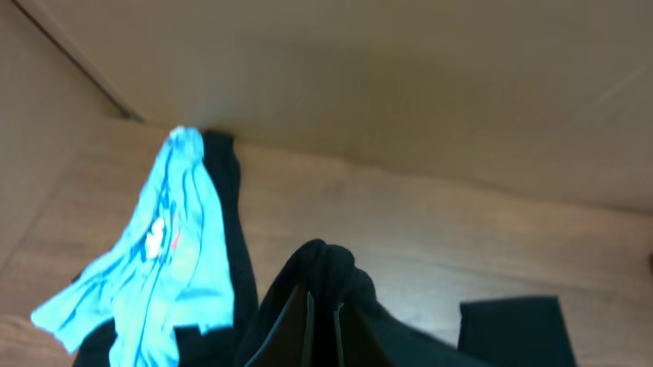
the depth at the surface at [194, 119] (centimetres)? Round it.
Around 61 cm.
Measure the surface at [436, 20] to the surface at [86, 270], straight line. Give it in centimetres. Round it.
Around 56 cm.
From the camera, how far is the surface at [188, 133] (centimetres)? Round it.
Around 62 cm.
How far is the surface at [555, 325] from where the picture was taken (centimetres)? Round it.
Around 50 cm.
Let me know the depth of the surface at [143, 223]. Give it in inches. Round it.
Around 20 in.
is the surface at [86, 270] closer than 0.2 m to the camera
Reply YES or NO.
NO.
